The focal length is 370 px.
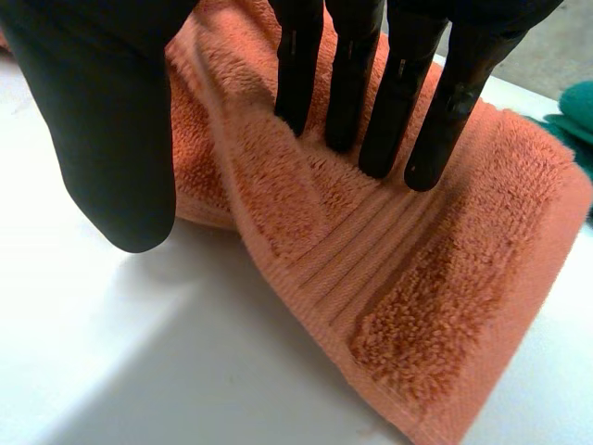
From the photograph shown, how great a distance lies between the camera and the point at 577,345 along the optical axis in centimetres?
14.9

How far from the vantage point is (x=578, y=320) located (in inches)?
6.28

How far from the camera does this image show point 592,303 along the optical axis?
171mm

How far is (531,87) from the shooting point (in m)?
0.566

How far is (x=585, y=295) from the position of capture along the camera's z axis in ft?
0.573

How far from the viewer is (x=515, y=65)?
56.1 cm
